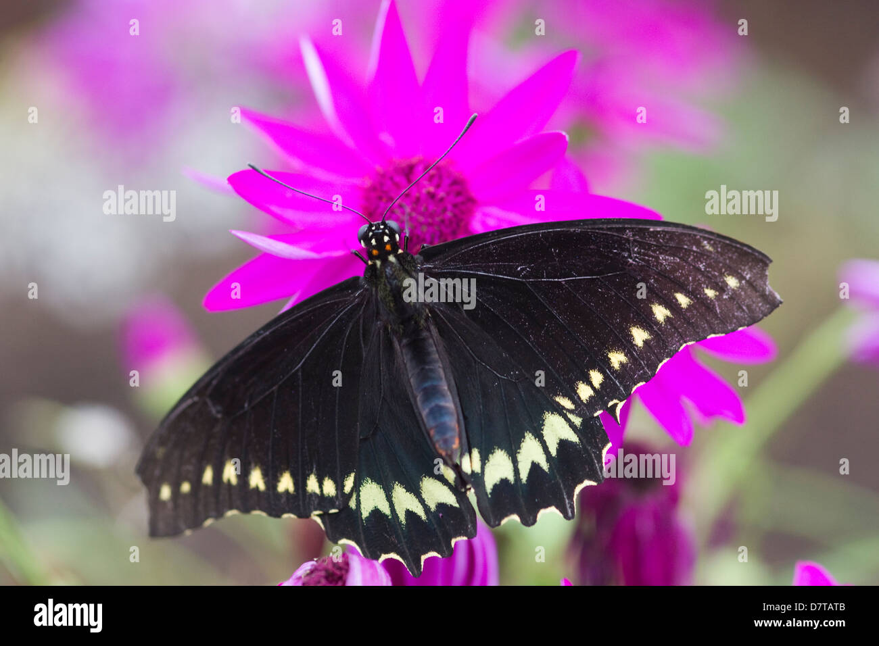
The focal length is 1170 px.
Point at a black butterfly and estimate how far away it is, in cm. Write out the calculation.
Location: (445, 382)
Edge pixels: (150, 497), (765, 259)
Apparent size = √((765 − 150)² + (497 − 259)²) = 659 px
Physical size ≈ 9.0 cm
Distance = focal length × physical size ÷ apparent size = 1170 × 9.0 ÷ 659 = 16.0 cm
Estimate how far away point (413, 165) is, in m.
0.168
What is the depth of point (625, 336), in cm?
15.2
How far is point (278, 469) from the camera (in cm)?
15.8
